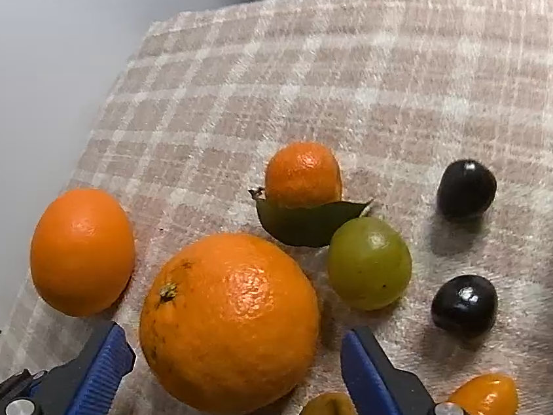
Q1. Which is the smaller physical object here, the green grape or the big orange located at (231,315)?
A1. the green grape

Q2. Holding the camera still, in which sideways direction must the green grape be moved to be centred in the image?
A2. left

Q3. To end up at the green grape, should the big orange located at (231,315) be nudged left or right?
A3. right

